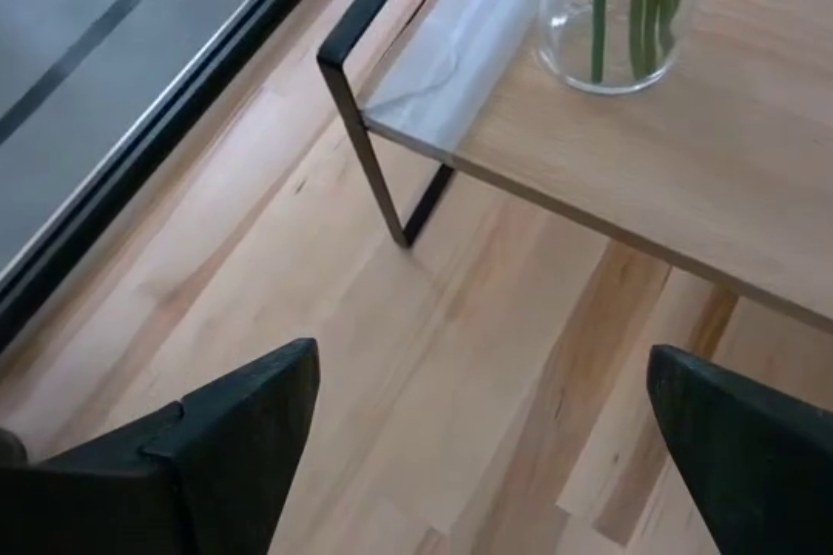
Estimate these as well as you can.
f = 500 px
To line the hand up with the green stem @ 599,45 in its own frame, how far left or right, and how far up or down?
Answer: Right by 4.9 centimetres; up by 7.6 centimetres.
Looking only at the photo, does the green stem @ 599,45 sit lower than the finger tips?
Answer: No.
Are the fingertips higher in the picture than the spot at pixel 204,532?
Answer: Yes.
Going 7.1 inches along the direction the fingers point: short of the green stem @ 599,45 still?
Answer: No.
